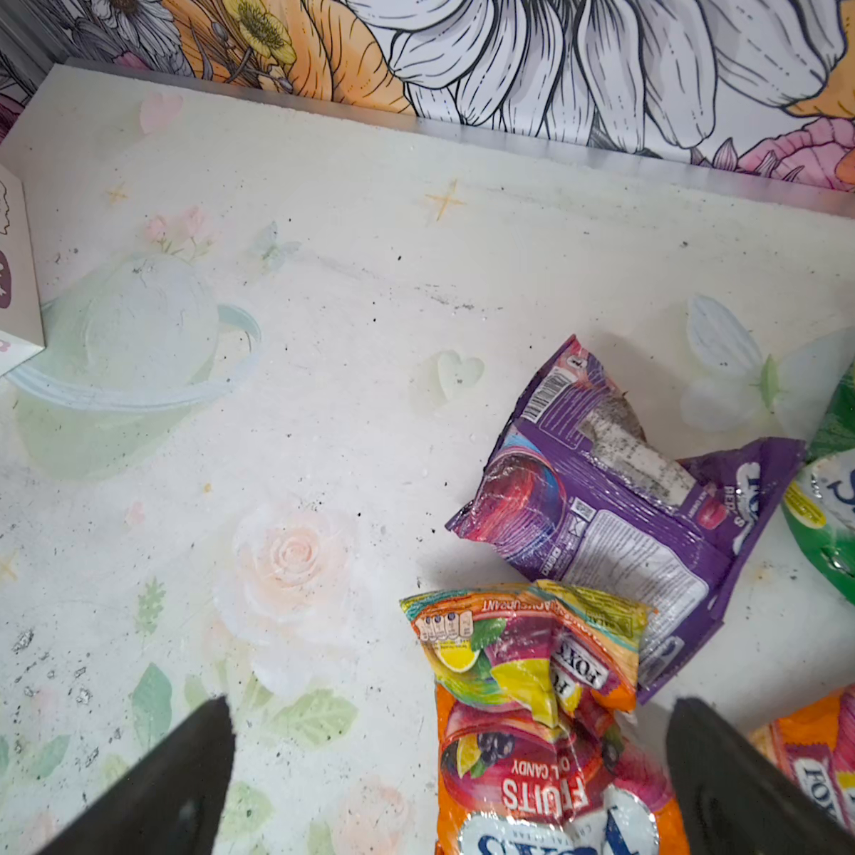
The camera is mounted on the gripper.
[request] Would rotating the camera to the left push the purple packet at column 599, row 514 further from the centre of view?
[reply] yes
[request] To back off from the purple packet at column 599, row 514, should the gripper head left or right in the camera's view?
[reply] left
